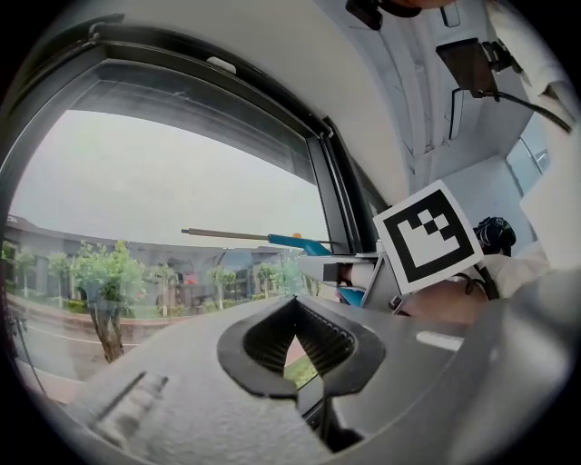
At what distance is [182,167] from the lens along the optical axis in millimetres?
193

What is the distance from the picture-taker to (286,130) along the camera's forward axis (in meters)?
0.431

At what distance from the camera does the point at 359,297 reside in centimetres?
13.4

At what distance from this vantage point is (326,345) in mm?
69

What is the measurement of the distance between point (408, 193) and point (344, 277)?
1.813 m

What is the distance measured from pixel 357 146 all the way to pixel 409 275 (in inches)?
32.90

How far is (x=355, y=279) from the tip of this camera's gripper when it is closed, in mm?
54

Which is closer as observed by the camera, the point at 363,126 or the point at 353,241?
the point at 353,241

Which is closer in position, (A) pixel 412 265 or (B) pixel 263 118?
(A) pixel 412 265

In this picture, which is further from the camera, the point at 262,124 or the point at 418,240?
the point at 262,124

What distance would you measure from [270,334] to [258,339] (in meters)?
0.011

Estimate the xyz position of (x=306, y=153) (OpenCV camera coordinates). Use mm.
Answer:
(54, -288, 476)

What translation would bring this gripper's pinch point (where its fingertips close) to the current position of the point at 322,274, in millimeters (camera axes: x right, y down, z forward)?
(25, -4, 33)

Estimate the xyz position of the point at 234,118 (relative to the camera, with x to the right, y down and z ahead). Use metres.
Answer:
(-0.153, -0.297, 0.291)

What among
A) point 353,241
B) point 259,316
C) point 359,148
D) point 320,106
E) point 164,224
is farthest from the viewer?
point 359,148

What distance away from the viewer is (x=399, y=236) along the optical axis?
0.083 metres

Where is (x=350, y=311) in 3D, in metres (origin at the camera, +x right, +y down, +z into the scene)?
(0.038, 0.053, 0.077)

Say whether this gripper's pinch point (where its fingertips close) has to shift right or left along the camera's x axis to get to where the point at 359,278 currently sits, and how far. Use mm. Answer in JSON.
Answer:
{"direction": "right", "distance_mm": 55}

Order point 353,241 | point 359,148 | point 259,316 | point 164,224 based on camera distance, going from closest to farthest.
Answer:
1. point 259,316
2. point 164,224
3. point 353,241
4. point 359,148

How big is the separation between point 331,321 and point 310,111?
525 mm

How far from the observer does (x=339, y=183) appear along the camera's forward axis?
1.270 ft

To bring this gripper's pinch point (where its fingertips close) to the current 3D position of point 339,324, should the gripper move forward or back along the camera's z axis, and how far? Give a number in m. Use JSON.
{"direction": "back", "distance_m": 0.046}

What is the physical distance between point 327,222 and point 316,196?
3.74 inches

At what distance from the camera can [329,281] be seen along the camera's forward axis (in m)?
0.134

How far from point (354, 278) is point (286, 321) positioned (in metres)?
0.074

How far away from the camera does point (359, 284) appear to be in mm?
118

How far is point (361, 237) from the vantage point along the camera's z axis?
1.164 ft
